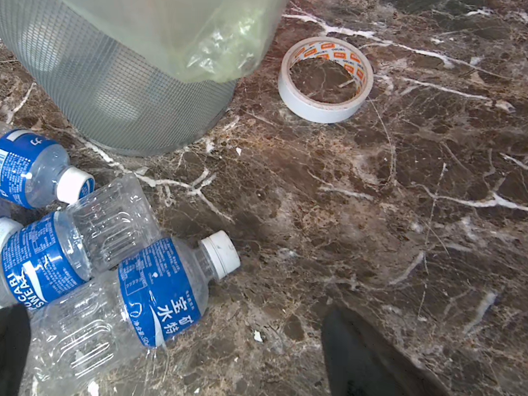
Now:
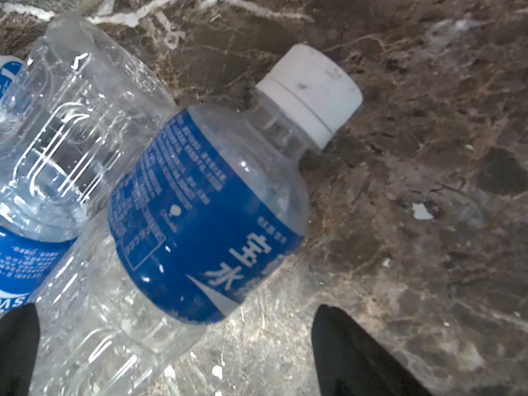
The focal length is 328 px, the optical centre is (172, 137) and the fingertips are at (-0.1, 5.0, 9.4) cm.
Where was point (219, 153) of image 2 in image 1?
[179, 259]
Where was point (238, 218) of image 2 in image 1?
[179, 288]
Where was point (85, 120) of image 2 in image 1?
[127, 223]
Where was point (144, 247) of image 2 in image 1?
[135, 286]
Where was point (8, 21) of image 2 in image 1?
[85, 151]
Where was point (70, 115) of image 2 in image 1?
[122, 218]
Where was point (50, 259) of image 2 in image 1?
[72, 285]
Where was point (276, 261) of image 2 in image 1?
[186, 319]
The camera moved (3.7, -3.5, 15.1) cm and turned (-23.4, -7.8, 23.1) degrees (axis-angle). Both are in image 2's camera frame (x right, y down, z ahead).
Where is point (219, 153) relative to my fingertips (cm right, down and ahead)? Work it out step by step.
In image 1: (179, 259)
Lens distortion: small, but non-square pixels can throw off triangulation
Depth by eye ≈ 10.0 cm
Right of the camera = (x − centre x) × depth / focal length = (219 − 172) × 10.0 / 328 = 1.4 cm
Down from the camera = (y − centre y) × depth / focal length = (153 − 137) × 10.0 / 328 = 0.5 cm
From the fingertips = (right, down, depth) − fingertips = (1.4, 0.5, 10.0) − (-0.1, 5.0, 9.4) = (1.5, -4.5, 0.6) cm
If I closed now, would that point be between the fingertips? no
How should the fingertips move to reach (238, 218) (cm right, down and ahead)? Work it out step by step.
In image 1: (179, 288)
Lens distortion: small, but non-square pixels can throw off triangulation
Depth by eye ≈ 9.5 cm
Right of the camera ≈ 1.9 cm
Down from the camera ≈ 2.2 cm
From the fingertips = (right, down, depth) − fingertips = (1.9, 2.2, 9.5) − (-0.1, 5.0, 9.4) = (2.0, -2.8, 0.1) cm
If I closed now, would that point be between the fingertips? no
